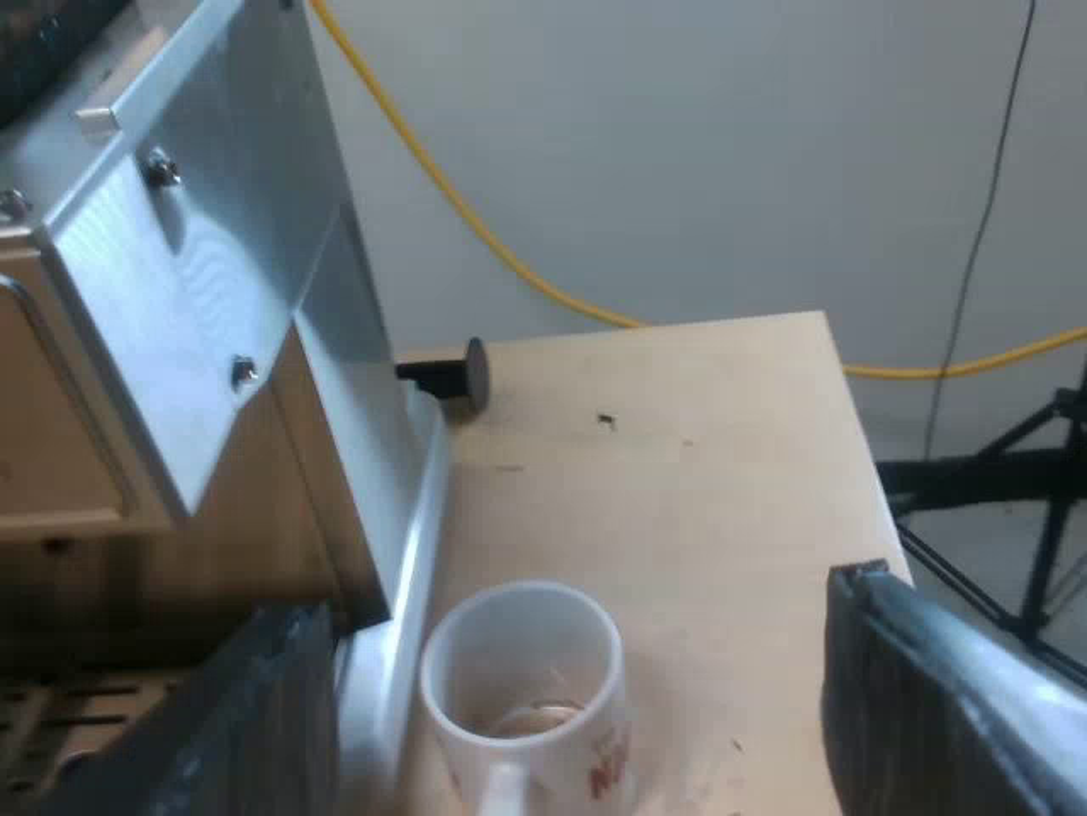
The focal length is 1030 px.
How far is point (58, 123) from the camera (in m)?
0.29
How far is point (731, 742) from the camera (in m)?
0.49
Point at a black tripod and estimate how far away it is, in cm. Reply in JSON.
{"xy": [997, 475], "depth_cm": 155.6}
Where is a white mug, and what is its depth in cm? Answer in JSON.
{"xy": [522, 684], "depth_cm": 48.0}
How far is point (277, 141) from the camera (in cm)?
38.8
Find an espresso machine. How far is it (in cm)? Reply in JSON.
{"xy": [250, 340], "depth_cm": 35.4}
